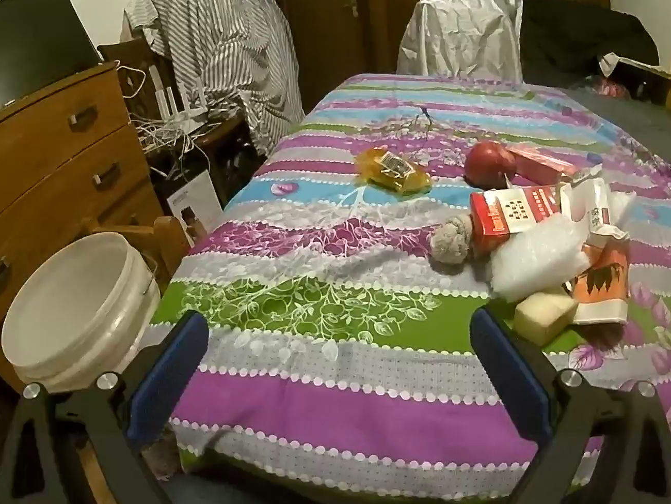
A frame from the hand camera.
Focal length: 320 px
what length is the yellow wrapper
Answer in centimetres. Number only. 11.4
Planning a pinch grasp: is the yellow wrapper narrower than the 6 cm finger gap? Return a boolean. true
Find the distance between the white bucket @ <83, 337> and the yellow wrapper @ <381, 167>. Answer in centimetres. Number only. 42.2
